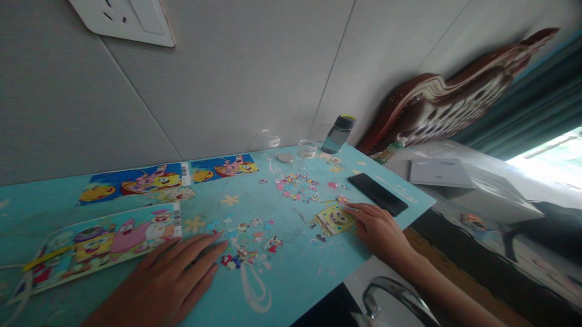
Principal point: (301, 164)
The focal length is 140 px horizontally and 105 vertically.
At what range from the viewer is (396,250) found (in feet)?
0.730

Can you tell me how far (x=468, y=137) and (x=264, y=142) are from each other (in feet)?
6.679

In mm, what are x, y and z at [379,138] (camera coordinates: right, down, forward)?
(397, -173, 720)

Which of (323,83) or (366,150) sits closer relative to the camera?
(323,83)

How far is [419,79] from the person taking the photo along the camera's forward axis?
48.6cm

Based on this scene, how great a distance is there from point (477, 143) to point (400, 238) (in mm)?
2046

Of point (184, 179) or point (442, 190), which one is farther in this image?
point (442, 190)

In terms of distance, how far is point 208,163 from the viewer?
1.239 feet

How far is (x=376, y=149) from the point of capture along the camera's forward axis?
0.806m

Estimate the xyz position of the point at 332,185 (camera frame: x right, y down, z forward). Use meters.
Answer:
(0.085, 0.079, 0.396)

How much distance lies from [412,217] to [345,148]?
0.365m

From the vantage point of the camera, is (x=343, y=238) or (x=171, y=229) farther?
(x=343, y=238)

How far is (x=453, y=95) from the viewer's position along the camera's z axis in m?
0.639

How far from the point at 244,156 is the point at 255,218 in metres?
0.242

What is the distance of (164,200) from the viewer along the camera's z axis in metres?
0.276

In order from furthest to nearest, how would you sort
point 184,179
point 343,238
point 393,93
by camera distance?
point 393,93, point 184,179, point 343,238

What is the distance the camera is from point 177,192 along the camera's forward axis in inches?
11.59

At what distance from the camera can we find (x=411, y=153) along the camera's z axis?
3.315 ft

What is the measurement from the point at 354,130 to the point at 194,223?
682mm

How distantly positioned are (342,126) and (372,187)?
263 millimetres

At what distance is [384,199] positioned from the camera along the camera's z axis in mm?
383

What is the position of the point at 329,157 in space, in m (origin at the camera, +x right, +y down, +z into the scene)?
(0.098, -0.032, 0.510)

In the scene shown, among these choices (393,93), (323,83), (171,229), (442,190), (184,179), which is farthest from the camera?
(442,190)
